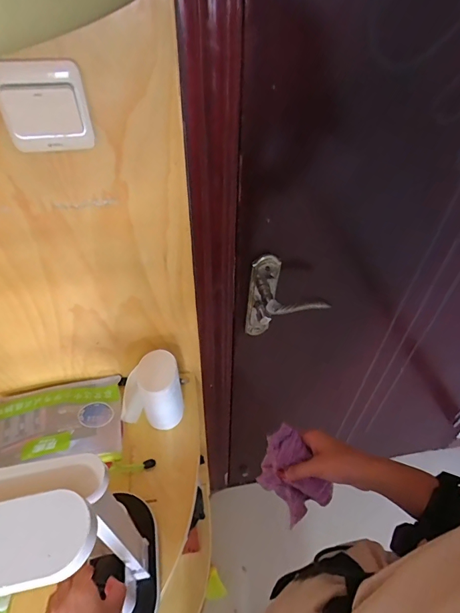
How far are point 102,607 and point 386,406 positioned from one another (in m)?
1.187

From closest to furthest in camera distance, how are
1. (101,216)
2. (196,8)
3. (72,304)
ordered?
1. (196,8)
2. (101,216)
3. (72,304)

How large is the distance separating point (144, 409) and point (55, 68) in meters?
0.503

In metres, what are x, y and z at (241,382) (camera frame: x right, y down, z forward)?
(0.046, 0.301, 1.505)

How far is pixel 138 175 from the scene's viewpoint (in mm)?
463

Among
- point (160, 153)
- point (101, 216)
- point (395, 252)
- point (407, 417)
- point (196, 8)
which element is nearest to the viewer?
point (196, 8)

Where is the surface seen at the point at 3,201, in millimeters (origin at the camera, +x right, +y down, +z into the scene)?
(-272, -126, 454)

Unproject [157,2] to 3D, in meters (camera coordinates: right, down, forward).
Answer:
(-0.066, -0.278, 0.346)

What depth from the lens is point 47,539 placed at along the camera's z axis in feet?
0.846

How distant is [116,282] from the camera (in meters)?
0.583

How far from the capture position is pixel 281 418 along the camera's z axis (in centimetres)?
155.5

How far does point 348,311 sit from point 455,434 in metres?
0.558

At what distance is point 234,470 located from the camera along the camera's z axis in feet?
4.367

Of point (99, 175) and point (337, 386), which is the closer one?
point (99, 175)

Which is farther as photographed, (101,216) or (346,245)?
(346,245)

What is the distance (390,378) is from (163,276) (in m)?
1.068

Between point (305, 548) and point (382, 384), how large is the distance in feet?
1.981

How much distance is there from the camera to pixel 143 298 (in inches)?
24.34

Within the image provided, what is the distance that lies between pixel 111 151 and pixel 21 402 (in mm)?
491

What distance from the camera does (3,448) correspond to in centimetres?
64.3

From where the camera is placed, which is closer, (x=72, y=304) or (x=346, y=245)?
(x=72, y=304)

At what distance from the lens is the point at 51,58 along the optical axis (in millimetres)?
368

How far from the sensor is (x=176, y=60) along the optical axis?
1.246 ft
